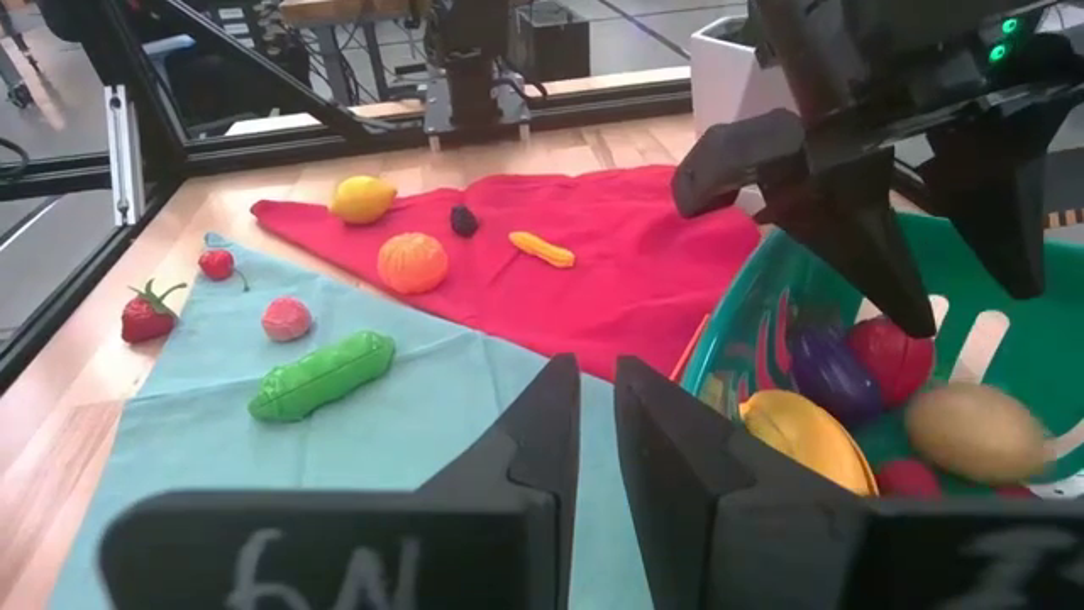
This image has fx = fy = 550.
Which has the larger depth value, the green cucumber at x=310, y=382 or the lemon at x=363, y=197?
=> the lemon
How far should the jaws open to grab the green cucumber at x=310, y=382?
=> 3.1 cm
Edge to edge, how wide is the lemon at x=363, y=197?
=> 4.6 cm
